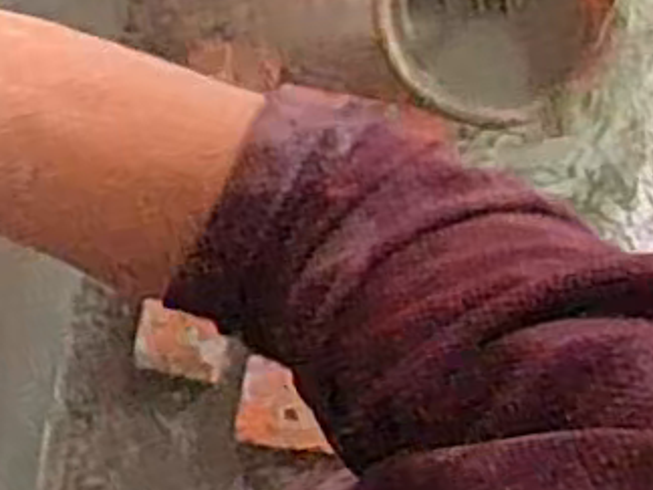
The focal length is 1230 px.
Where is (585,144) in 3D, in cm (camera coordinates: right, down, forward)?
(28.9, -11.2, 137.1)

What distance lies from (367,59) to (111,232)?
1.025 m

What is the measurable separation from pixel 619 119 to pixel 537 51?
148mm

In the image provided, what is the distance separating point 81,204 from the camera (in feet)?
1.272

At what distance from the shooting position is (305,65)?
1404 mm

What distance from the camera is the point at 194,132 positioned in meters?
0.389

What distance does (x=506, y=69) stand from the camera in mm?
1293

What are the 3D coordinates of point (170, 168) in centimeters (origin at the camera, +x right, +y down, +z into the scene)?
(-4.8, -2.4, 38.1)

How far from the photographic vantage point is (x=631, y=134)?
4.478ft

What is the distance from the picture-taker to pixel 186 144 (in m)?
0.384

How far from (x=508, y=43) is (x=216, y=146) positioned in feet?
3.070

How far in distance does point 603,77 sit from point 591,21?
0.393 feet

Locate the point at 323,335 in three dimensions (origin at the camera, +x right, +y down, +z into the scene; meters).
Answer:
(-0.001, 0.027, 0.360)

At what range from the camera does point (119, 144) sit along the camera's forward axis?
1.241ft

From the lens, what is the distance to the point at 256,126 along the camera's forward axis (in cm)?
38.6

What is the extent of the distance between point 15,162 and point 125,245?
4.4 cm

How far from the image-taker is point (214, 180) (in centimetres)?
38.3
